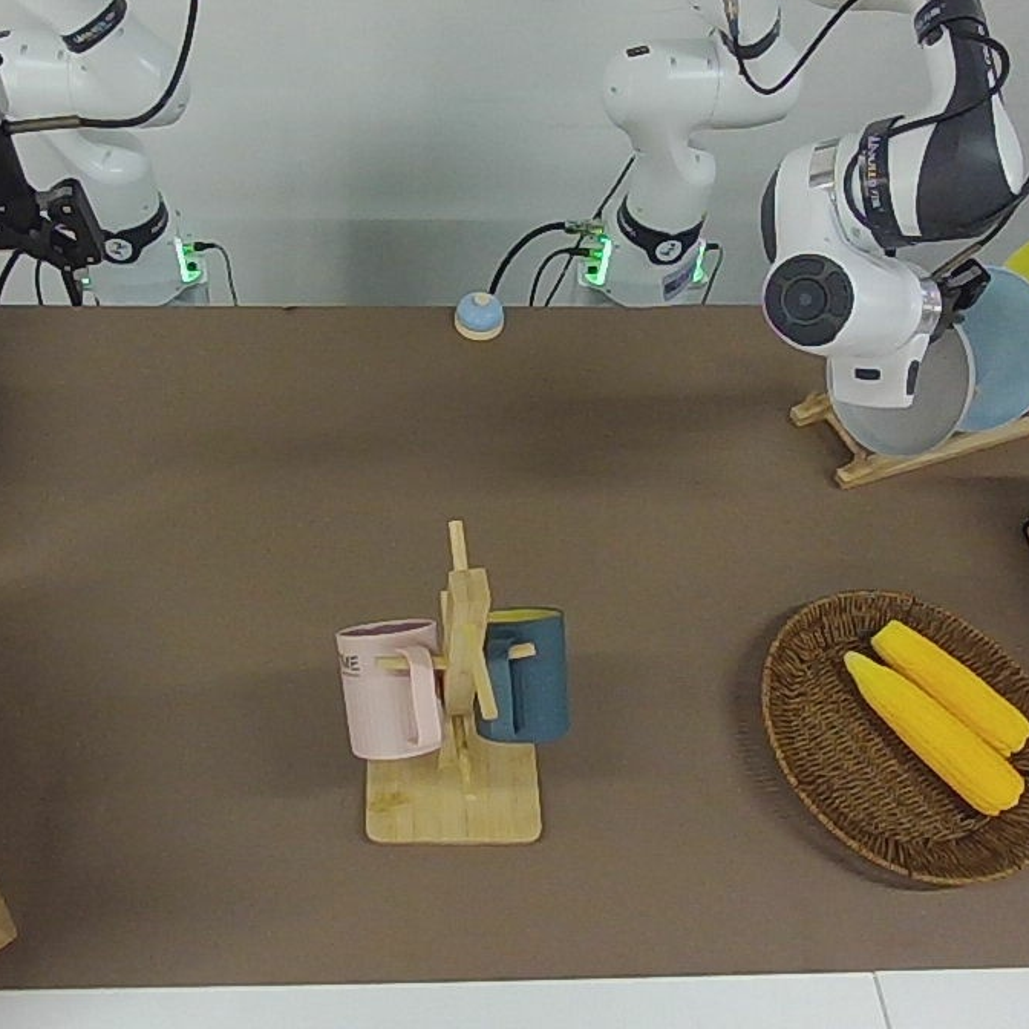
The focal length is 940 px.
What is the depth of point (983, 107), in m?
0.673
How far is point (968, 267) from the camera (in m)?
0.881
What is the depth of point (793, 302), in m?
0.733
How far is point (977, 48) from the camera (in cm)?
68.9
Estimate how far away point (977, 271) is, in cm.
87.6
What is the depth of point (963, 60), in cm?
68.9
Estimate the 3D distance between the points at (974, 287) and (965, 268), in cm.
1.9
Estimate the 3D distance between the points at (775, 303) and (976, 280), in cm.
28.0
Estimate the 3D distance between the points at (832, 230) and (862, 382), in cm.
17.6
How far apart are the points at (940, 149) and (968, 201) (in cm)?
4.3
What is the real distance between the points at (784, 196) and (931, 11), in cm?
16.1
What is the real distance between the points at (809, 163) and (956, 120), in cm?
10.6
